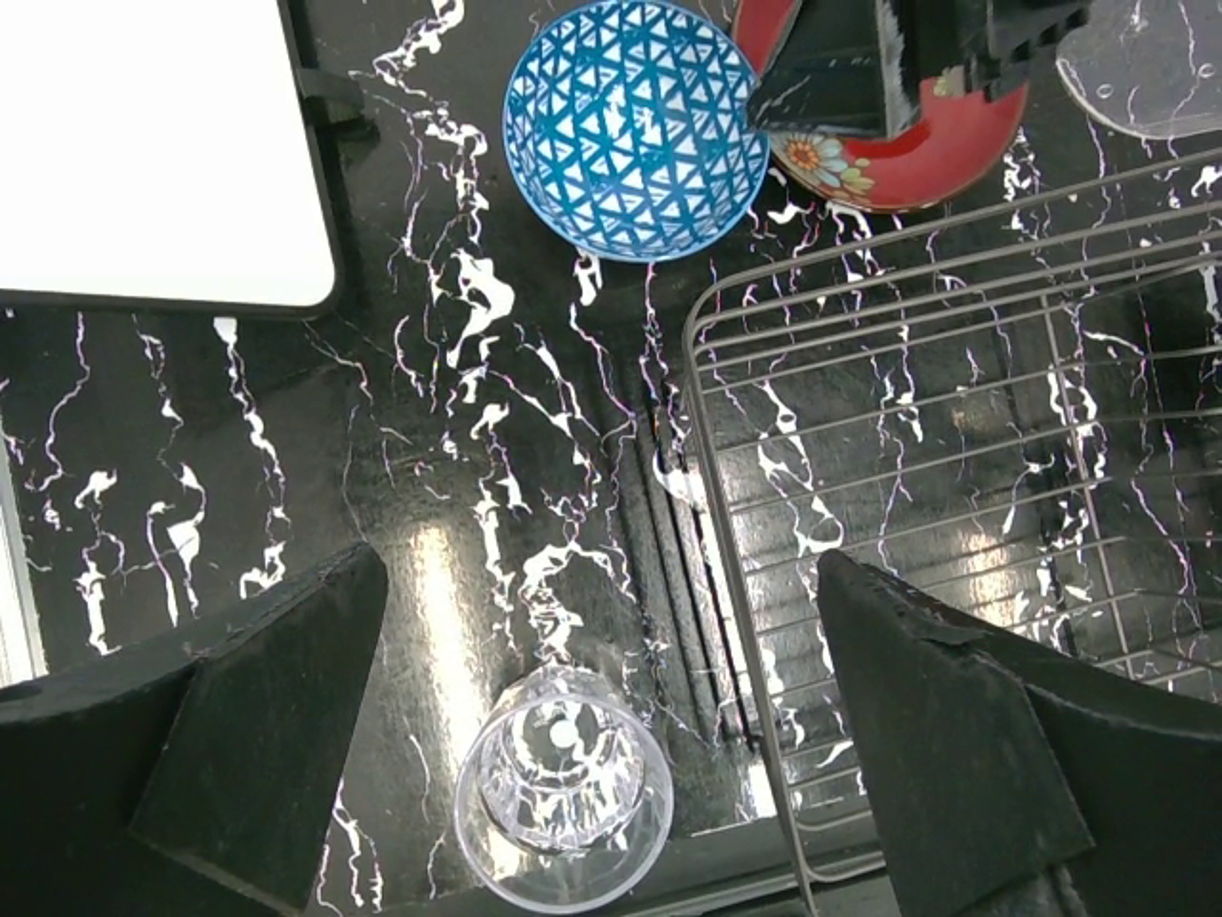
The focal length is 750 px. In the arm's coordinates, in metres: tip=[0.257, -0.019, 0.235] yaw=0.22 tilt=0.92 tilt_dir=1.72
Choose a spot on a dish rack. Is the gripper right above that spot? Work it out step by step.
Dish rack: at (969, 402)
Spot straight below the gripper: (567, 527)
Offset right in the picture ≈ 0.212 m
Offset up in the picture ≈ 0.068 m
Picture right, in the arm's axes = (cos(yaw), sin(yaw)) = (cos(0.22), sin(0.22)) = (0.976, 0.218)
Picture up, in the arm's axes = (-sin(yaw), cos(yaw)) = (-0.218, 0.976)
Move = offset right × picture right + offset up × picture up = 0.212 × (0.976, 0.218) + 0.068 × (-0.218, 0.976) = (0.192, 0.113) m
Target = tip + move = (0.257, -0.019) + (0.192, 0.113) = (0.449, 0.094) m
Distance to move = √(0.192² + 0.113²) = 0.223 m
Lined up (within 0.02 m)? 0.223 ≥ 0.02, so no
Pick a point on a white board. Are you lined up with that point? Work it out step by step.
White board: at (159, 163)
Spot straight below the gripper: (567, 527)
Offset right in the picture ≈ -0.161 m
Offset up in the picture ≈ 0.140 m
Picture right, in the arm's axes = (cos(yaw), sin(yaw)) = (cos(0.22), sin(0.22)) = (0.976, 0.218)
Picture up, in the arm's axes = (-sin(yaw), cos(yaw)) = (-0.218, 0.976)
Move = offset right × picture right + offset up × picture up = -0.161 × (0.976, 0.218) + 0.140 × (-0.218, 0.976) = (-0.188, 0.102) m
Target = tip + move = (0.257, -0.019) + (-0.188, 0.102) = (0.069, 0.083) m
Distance to move = √((-0.188)² + 0.102²) = 0.214 m
Lined up (within 0.02 m)? 0.214 ≥ 0.02, so no
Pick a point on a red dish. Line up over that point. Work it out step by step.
Red dish: at (961, 134)
Spot straight below the gripper: (567, 527)
Offset right in the picture ≈ 0.202 m
Offset up in the picture ≈ 0.207 m
Picture right, in the arm's axes = (cos(yaw), sin(yaw)) = (cos(0.22), sin(0.22)) = (0.976, 0.218)
Picture up, in the arm's axes = (-sin(yaw), cos(yaw)) = (-0.218, 0.976)
Move = offset right × picture right + offset up × picture up = 0.202 × (0.976, 0.218) + 0.207 × (-0.218, 0.976) = (0.152, 0.246) m
Target = tip + move = (0.257, -0.019) + (0.152, 0.246) = (0.409, 0.227) m
Distance to move = √(0.152² + 0.246²) = 0.289 m
Lined up before moving (within 0.02 m)? 0.289 ≥ 0.02, so no
